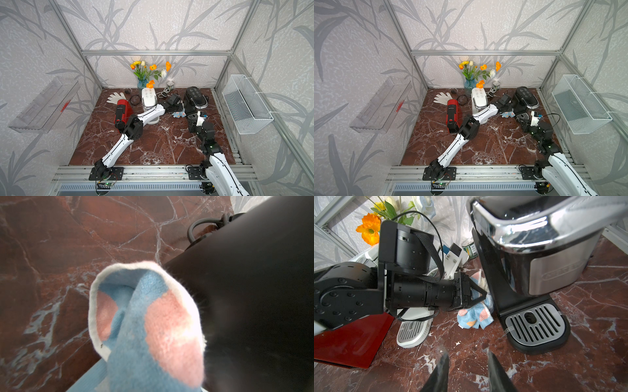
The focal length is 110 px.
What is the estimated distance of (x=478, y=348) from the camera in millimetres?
262

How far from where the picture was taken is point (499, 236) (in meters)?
0.079

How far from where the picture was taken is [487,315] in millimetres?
240

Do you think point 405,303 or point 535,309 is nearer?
point 405,303

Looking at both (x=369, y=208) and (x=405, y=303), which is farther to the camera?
(x=369, y=208)

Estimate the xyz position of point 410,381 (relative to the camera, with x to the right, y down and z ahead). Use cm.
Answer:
(-14.5, 20.4, 28.0)

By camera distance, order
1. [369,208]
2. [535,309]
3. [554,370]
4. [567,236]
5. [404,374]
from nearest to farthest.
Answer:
1. [567,236]
2. [554,370]
3. [535,309]
4. [404,374]
5. [369,208]

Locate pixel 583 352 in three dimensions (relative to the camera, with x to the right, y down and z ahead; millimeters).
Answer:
(202, 93, 191)

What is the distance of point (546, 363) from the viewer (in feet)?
0.660

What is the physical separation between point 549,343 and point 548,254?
194 mm

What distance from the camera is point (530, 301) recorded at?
255 mm

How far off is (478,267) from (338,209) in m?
0.666

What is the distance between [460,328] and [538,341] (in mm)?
189

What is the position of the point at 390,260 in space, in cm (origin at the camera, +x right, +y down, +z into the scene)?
(-10.8, -4.5, 15.5)

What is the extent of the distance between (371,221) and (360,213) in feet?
1.292

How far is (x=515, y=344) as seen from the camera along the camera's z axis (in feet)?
0.725

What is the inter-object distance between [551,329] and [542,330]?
1.4 centimetres

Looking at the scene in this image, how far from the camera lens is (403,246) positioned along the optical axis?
0.155 m

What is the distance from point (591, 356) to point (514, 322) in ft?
0.416

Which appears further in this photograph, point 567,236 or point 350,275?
point 350,275

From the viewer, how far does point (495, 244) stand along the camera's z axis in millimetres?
84

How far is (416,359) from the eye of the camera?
311 mm

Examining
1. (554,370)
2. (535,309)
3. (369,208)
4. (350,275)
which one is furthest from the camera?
(369,208)
